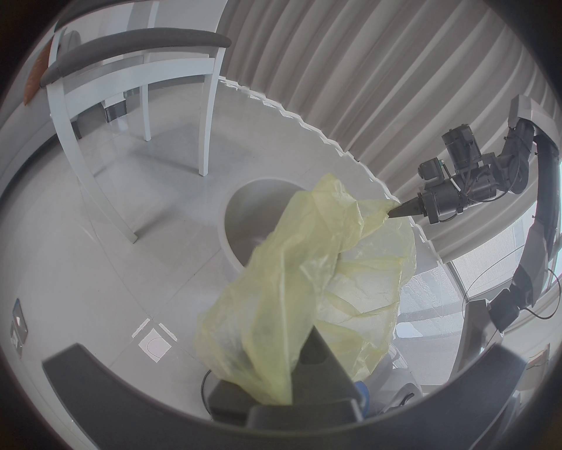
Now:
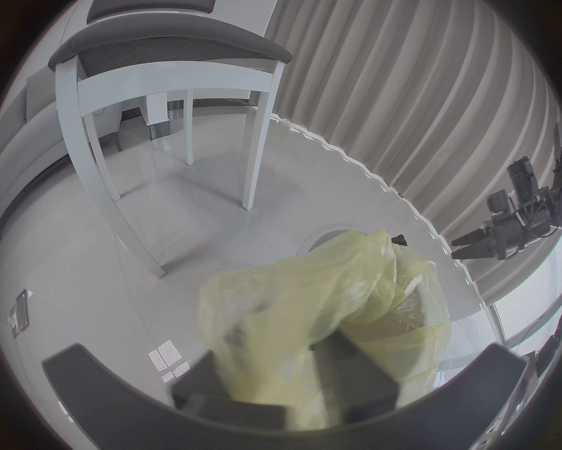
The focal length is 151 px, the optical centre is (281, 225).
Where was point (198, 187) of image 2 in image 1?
[158, 161]
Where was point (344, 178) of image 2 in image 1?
[299, 143]
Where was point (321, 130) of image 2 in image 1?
[279, 97]
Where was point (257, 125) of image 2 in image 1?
[204, 101]
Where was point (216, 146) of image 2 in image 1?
[172, 120]
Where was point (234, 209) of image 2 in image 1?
[191, 176]
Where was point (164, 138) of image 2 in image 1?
[120, 118]
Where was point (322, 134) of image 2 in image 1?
[280, 101]
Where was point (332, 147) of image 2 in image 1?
[289, 114]
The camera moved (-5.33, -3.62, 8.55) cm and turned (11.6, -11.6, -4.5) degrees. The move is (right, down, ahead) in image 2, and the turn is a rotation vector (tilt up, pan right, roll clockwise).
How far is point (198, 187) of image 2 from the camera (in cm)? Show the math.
In image 1: (158, 161)
Lens distortion: too large to triangulate
Depth by eye ≈ 51.4 cm
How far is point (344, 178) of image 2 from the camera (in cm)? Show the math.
In image 1: (299, 143)
Lens distortion: too large to triangulate
Depth by eye ≈ 90.7 cm
